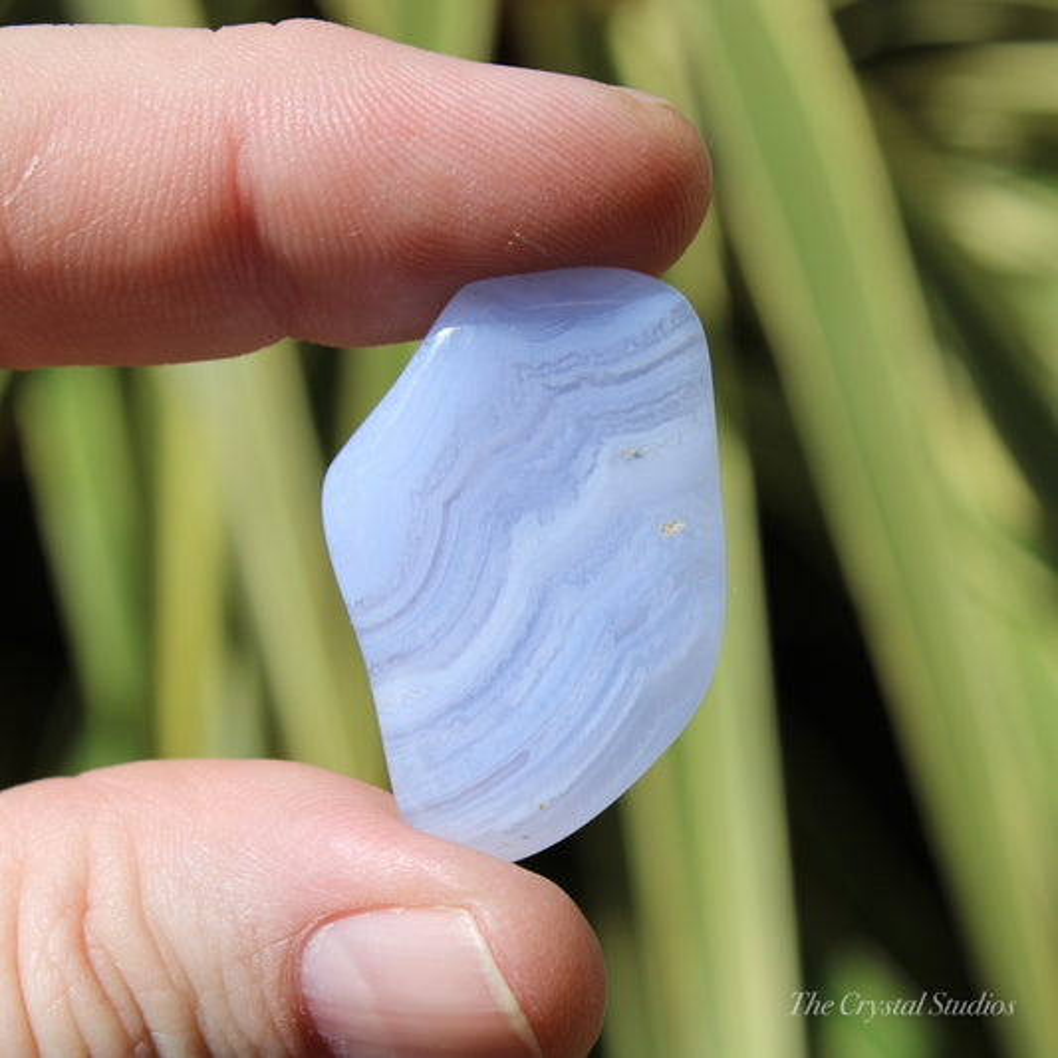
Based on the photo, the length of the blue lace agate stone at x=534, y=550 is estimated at 3.4 centimeters.
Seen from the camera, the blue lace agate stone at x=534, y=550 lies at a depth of 10.5 centimeters.
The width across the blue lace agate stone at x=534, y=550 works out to 2.3 centimeters.
